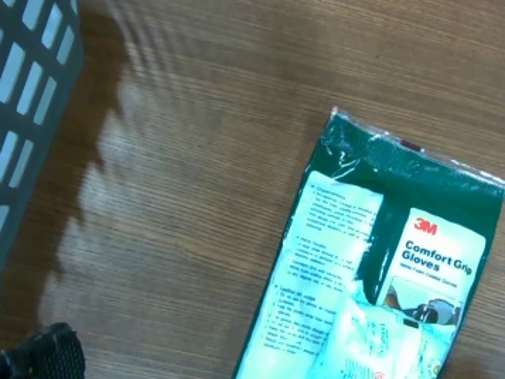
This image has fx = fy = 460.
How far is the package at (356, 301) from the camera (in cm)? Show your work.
Actual size ≈ 12.6 cm
Opposite edges: (272, 272), (455, 336)
Size in the image = √((455 − 272)² + (336 − 272)²) = 194 px
Depth = focal length × actual size / size in the image = 460 × 12.6 / 194 = 29.9 cm
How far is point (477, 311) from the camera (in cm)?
31.8
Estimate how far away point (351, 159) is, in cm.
30.6
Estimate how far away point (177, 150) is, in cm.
30.4
